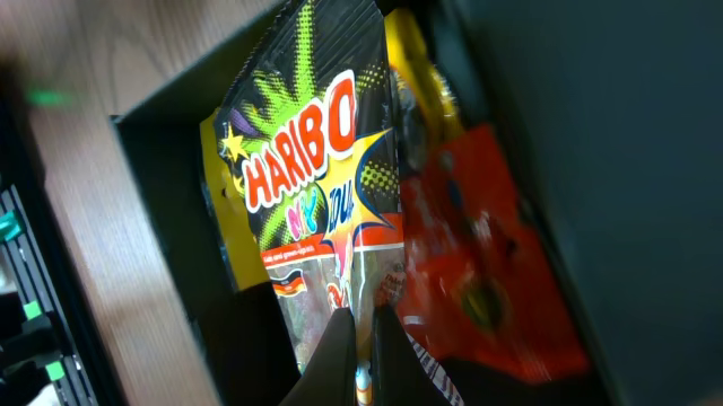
- Give me the range from the camera to pixel (x=120, y=344). Tell me briefly.
- The distance from the camera to pixel (x=120, y=344) is 34.7 centimetres.
- Less than 30 centimetres between the lens and pixel (x=423, y=209)?
- yep
- Of the two, pixel (x=67, y=149) and pixel (x=480, y=18), which is closest to the camera? Tell me briefly.
- In the comparison between pixel (x=67, y=149) and pixel (x=480, y=18), the closer to the camera is pixel (x=480, y=18).
- What's the z-distance of pixel (x=93, y=153) from the camera? Tell me briefly.
- Pixel (x=93, y=153) is at a depth of 32.9 centimetres.
- State how much farther from the camera pixel (x=107, y=126) is than pixel (x=157, y=99). Tell me briefly.
- With pixel (x=157, y=99) set to zero depth, pixel (x=107, y=126) sits at 12.5 centimetres.
- What is the Euclidean distance between pixel (x=423, y=209) and pixel (x=157, y=99)? Tell me briefly.
- A straight line from pixel (x=423, y=209) to pixel (x=157, y=99) would be 14.9 centimetres long.
